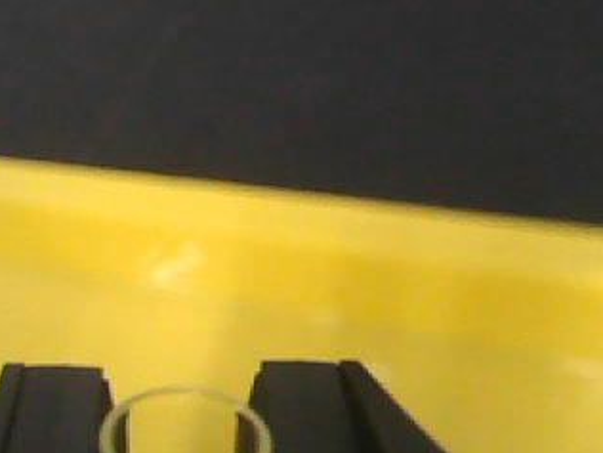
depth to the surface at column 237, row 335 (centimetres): 26.3
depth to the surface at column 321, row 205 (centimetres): 25.1
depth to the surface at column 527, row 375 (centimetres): 24.1
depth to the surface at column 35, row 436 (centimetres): 9.6
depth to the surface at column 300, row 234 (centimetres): 24.6
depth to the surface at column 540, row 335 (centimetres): 23.6
